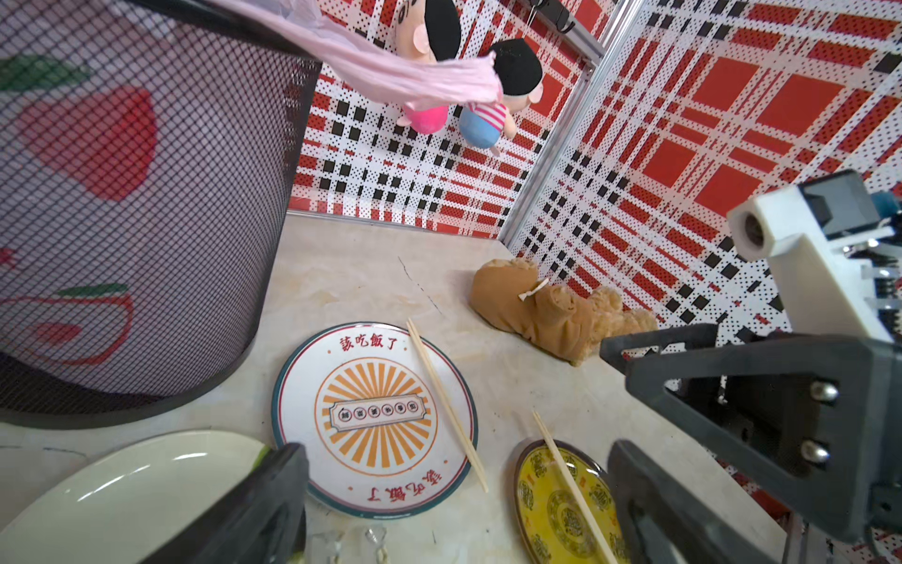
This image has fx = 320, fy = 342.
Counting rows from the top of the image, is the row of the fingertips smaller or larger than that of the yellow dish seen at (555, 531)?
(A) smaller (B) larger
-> A
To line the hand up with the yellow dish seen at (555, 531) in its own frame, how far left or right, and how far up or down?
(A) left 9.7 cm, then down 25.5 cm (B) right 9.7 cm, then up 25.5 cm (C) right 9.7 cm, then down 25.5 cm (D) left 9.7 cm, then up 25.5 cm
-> C
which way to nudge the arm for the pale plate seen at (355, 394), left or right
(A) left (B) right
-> A
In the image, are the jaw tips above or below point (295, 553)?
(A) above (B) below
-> A
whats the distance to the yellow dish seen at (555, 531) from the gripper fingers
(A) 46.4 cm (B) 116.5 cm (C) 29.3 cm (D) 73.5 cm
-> C
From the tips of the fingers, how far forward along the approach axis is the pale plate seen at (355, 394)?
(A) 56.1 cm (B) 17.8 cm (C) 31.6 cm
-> B
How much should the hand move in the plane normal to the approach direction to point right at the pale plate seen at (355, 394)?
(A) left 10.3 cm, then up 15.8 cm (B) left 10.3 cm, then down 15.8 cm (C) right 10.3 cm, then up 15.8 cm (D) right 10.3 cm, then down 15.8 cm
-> B
